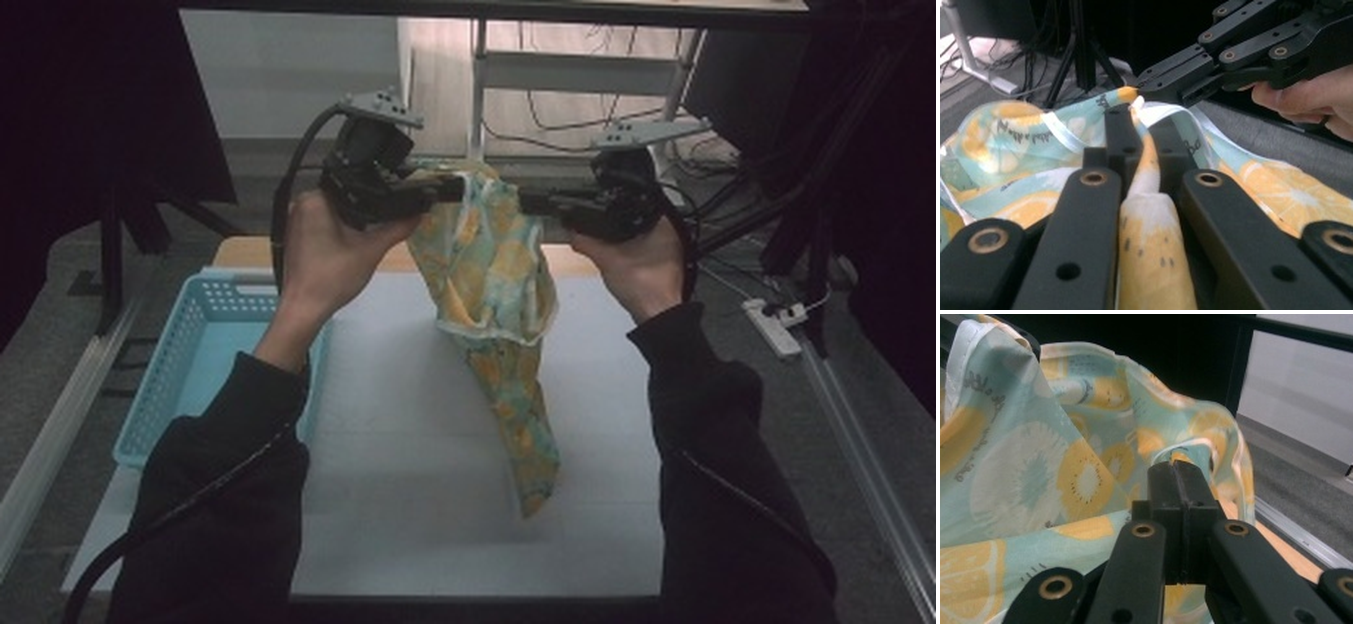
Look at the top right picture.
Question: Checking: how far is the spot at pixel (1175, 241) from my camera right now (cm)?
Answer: 7.2 centimeters

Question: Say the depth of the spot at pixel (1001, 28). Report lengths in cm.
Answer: 169.1 centimeters

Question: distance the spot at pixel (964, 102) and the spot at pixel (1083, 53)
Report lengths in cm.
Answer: 69.6 centimeters

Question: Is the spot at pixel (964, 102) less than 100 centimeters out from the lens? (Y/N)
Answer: N

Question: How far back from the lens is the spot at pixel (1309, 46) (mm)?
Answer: 160 millimeters

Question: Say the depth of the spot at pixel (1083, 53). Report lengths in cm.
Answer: 152.0 centimeters

